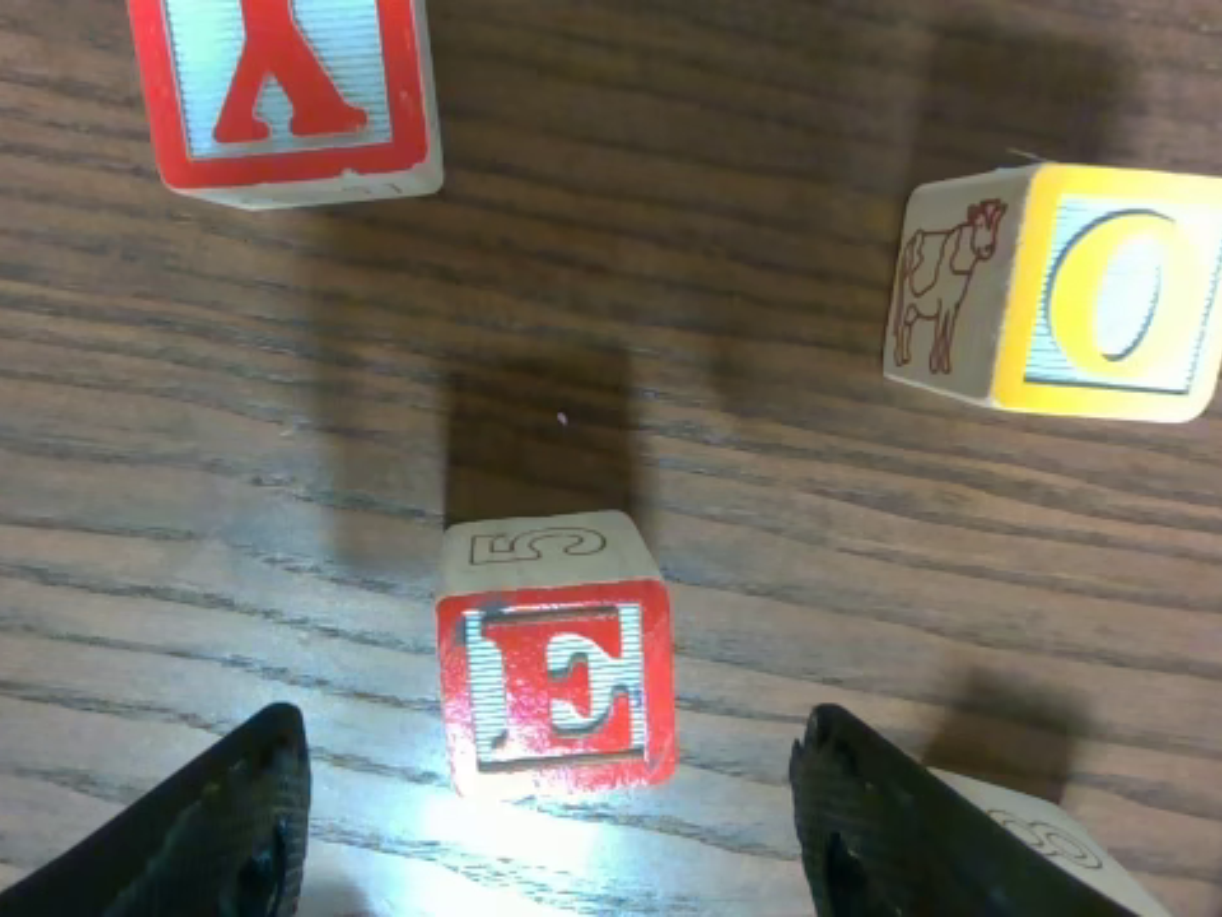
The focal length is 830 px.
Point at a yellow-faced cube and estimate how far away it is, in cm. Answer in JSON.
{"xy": [1073, 263], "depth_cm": 9.9}
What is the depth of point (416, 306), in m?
0.125
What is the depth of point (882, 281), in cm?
12.8
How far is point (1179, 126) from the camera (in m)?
0.125
